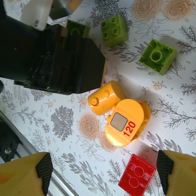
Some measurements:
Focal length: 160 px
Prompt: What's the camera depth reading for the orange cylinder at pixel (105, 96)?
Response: It's roughly 210 mm from the lens.

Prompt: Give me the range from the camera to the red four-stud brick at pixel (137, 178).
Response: It's roughly 191 mm from the lens.

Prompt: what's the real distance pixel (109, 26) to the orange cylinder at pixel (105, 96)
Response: Approximately 99 mm.

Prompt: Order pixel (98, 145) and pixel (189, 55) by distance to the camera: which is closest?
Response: Pixel (189, 55) is in front.

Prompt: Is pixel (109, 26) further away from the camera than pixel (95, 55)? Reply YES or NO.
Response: YES

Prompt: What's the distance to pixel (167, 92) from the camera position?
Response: 196 mm or so.

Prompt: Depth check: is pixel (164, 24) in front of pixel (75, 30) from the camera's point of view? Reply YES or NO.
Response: YES

